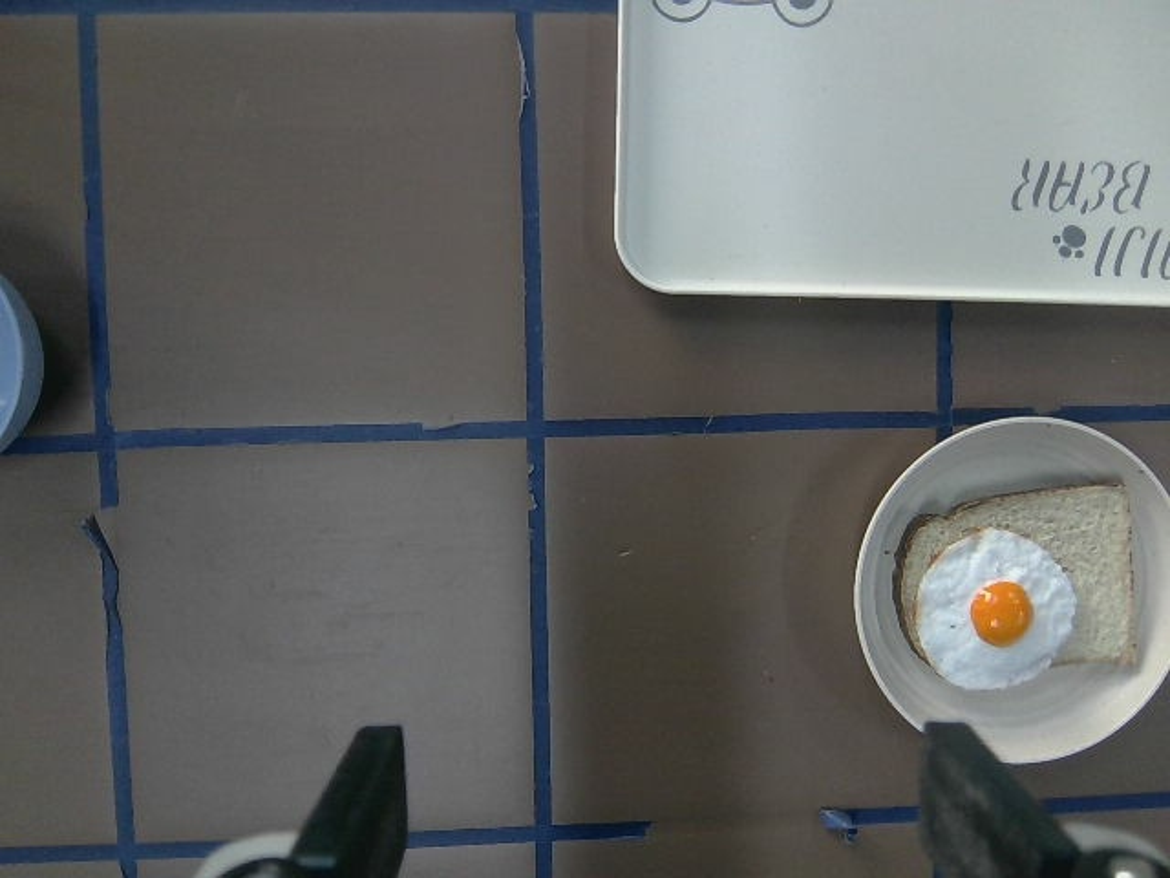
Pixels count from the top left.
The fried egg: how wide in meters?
Around 0.087 metres, I'd say.
